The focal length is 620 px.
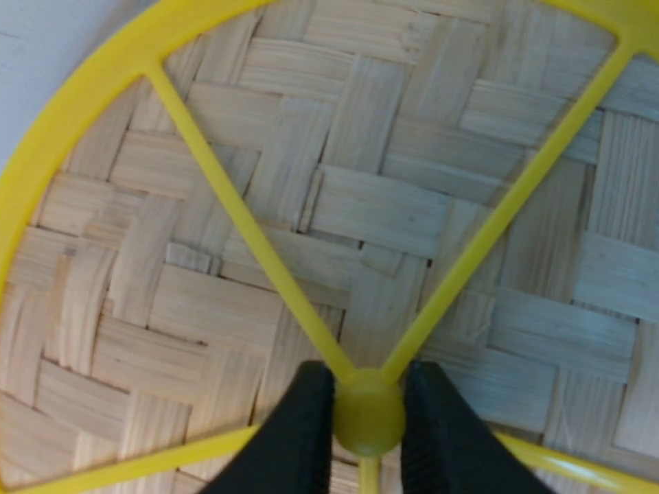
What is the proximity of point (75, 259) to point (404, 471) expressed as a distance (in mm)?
81

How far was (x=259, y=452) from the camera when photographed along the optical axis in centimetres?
8.3

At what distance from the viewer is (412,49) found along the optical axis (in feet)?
0.428

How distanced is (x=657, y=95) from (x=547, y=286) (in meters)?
0.048

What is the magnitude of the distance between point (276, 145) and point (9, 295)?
68mm

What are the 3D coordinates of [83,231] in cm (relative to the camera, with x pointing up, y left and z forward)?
(0.3, 5.3, 13.6)

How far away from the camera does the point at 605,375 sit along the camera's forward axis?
0.389ft

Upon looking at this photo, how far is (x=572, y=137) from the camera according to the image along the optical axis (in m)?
0.126

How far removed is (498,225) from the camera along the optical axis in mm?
123

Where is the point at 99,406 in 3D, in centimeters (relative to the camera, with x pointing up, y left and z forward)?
(-3.2, 4.6, 12.7)

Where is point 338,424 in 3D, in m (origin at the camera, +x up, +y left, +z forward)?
(-0.031, -0.002, 0.109)

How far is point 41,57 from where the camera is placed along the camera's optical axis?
0.679 feet

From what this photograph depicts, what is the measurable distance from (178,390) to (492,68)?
0.091 meters

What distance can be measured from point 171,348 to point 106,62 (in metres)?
0.066

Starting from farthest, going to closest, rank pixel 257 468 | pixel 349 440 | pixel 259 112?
pixel 259 112
pixel 349 440
pixel 257 468

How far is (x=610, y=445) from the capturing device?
0.375ft

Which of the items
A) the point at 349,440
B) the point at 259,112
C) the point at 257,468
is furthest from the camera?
the point at 259,112

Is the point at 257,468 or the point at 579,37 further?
the point at 579,37

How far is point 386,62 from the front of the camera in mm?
131

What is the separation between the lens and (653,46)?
13.1 cm

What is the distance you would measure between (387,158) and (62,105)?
7.4cm
